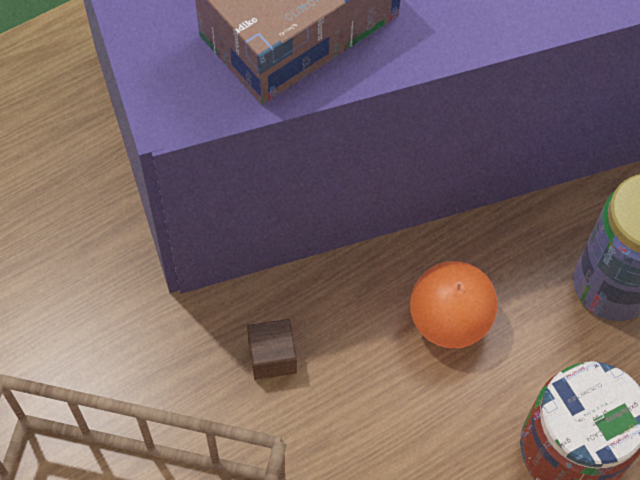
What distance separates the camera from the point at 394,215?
110.2cm

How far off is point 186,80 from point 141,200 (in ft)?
0.788

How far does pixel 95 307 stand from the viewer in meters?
1.096

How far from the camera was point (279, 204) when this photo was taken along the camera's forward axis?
1015 mm

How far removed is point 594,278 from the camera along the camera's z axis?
1053 millimetres

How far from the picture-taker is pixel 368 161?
99.9 cm

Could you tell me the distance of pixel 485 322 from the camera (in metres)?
1.042

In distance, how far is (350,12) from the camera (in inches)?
35.08

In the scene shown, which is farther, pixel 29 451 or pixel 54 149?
pixel 54 149

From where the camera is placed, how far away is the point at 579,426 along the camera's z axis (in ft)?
3.141

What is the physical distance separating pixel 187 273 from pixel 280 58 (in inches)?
10.33

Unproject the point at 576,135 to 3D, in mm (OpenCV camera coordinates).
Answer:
(217, -88, 1079)

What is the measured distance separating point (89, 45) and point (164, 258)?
28.1cm

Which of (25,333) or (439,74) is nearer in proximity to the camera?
(439,74)

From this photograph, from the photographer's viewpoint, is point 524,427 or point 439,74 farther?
point 524,427

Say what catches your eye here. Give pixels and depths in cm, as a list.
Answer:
- cube (272, 349): 104.3 cm

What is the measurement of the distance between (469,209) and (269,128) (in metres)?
0.295

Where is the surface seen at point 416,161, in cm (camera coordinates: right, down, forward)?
(7.8, -6.3, 102.6)
